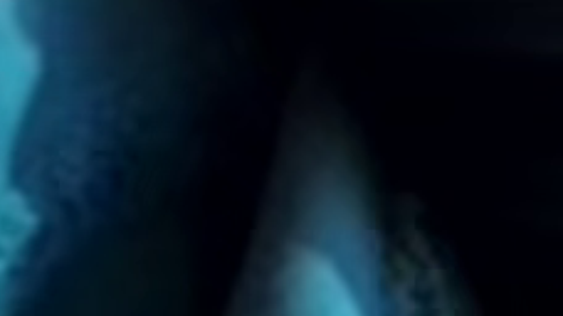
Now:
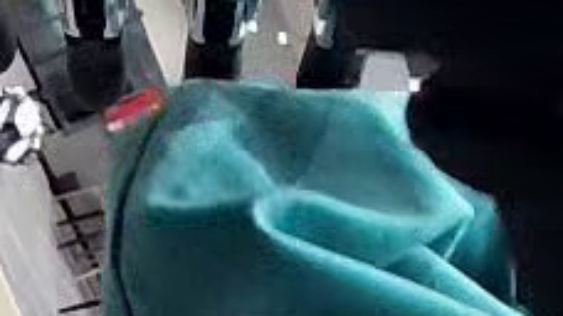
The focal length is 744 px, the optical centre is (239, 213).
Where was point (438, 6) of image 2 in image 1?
on the gripper
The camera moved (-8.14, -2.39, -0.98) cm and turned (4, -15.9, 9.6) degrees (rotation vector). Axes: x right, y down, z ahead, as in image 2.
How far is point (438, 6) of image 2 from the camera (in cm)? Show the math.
Same point in image 1: it moves with the camera, so can't triangulate
Depth ≈ 5.8 cm
